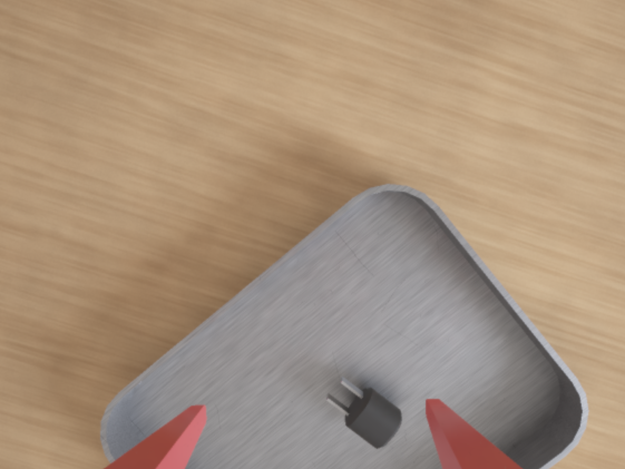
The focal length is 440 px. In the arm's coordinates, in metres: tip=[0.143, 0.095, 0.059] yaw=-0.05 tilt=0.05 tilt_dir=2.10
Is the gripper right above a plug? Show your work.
Plug: pixel (370, 414)
Going straight down, the gripper lands at: (328, 338)
Error right in the picture ~ 0.023 m
Error up in the picture ~ -0.036 m
Picture right, in the arm's axes = (cos(yaw), sin(yaw)) = (cos(-0.05), sin(-0.05)) = (0.999, -0.050)
Picture up, in the arm's axes = (-sin(yaw), cos(yaw)) = (0.050, 0.999)
Move = error right * picture right + error up * picture up = 0.023 * (0.999, -0.050) + (-0.036) * (0.050, 0.999) = (0.021, -0.037) m
Target = tip + move = (0.143, 0.095) + (0.021, -0.037) = (0.164, 0.058) m
Length of the move = sqrt(0.021**2 + (-0.037)**2) = 0.043 m
Lined up (within 0.02 m)? 0.043 >= 0.02, so no
